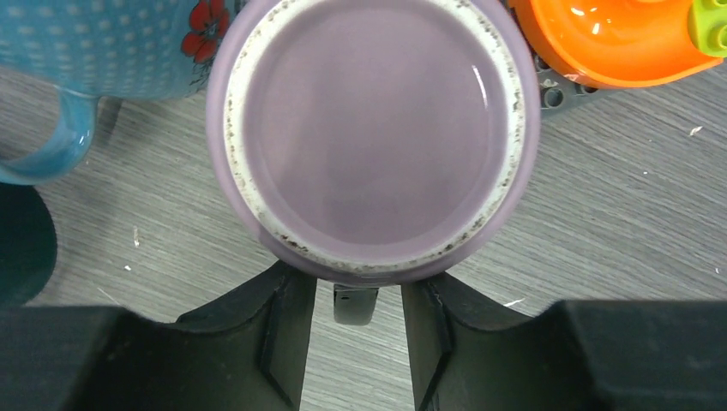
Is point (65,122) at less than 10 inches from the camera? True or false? True
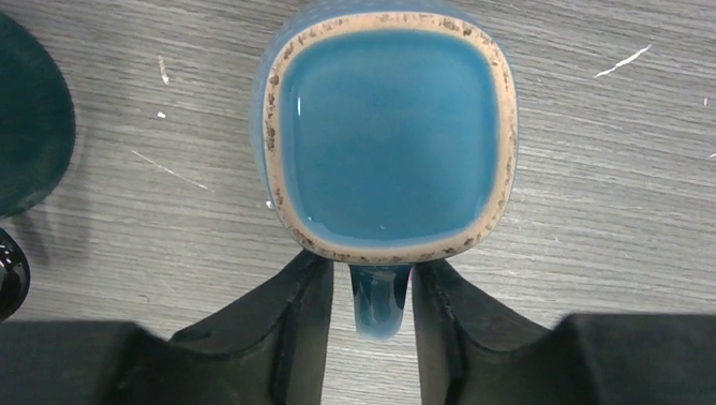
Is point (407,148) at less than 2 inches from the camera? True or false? False
